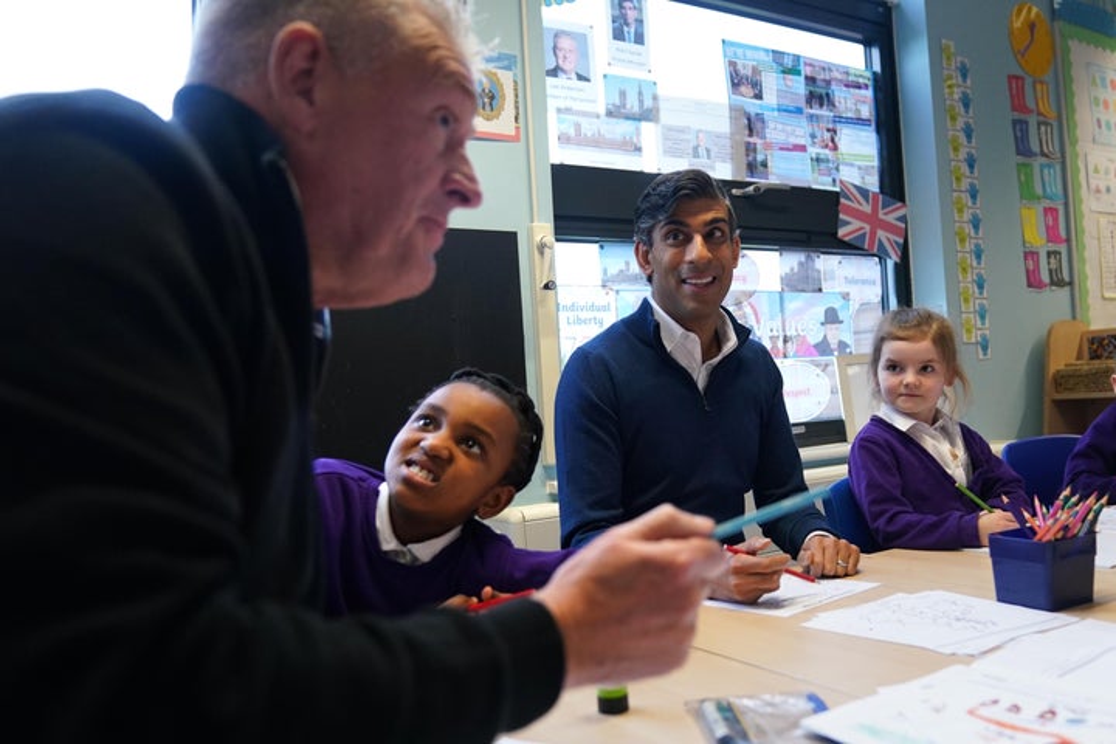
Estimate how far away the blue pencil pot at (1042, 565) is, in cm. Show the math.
Opposite edges: (992, 570), (1095, 570)
Real span ≈ 14.8 cm
Apparent span = 1095 - 992 = 103 px
Focal length ≈ 850 px
Depth = focal length × real span / apparent span = 850 × 14.8 / 103 = 122.1 cm
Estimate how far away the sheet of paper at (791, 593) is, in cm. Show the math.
Opposite edges: (705, 603), (876, 584)
Real span ≈ 27.6 cm
Apparent span = √((876 - 705)² + (603 - 584)²) = 172 px
Depth = focal length × real span / apparent span = 850 × 27.6 / 172 = 136.4 cm
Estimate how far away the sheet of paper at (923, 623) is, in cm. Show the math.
Opposite edges: (805, 625), (1072, 620)
Real span ≈ 36.4 cm
Apparent span = √((1072 - 805)² + (625 - 620)²) = 267 px
Depth = focal length × real span / apparent span = 850 × 36.4 / 267 = 115.9 cm
